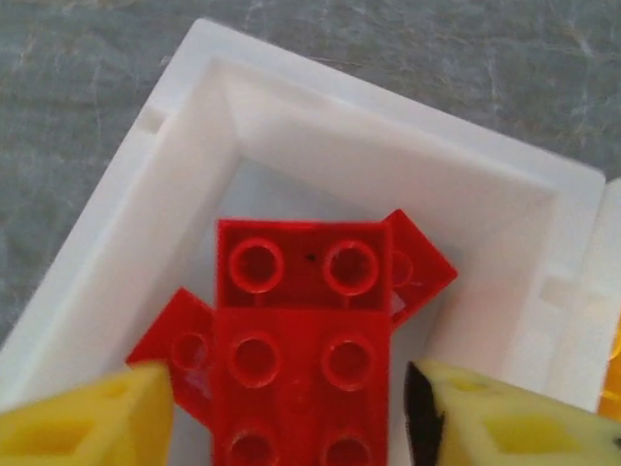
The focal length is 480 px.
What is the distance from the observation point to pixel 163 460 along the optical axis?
0.09 meters

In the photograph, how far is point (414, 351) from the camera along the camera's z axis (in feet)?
0.62

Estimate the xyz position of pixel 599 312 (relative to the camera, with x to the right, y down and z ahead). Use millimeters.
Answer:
(68, 19, 118)

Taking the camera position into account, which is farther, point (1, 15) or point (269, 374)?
point (1, 15)

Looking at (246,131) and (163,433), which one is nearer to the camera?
(163,433)

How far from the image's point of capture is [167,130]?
128 millimetres

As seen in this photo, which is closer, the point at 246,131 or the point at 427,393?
the point at 427,393

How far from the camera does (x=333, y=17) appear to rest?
226mm

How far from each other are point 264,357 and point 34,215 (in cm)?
16.2

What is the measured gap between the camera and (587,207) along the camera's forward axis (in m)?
0.12

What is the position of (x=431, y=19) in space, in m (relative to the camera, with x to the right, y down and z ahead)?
(0.057, -0.102, 0.227)

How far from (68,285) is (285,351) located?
0.07 meters

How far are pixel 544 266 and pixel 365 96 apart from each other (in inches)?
2.48

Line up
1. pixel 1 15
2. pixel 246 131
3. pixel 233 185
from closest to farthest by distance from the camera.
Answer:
1. pixel 246 131
2. pixel 233 185
3. pixel 1 15

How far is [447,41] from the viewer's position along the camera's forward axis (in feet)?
0.74

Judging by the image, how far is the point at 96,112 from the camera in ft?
0.69

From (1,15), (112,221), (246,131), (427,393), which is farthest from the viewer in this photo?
(1,15)

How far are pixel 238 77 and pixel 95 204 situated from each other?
0.06m

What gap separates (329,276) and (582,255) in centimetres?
7.3

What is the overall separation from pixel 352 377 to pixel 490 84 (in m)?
0.18

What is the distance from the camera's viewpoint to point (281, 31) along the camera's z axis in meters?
0.22

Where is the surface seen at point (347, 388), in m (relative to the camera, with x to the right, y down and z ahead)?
(0.006, 0.026, 0.083)

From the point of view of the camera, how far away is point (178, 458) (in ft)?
0.58
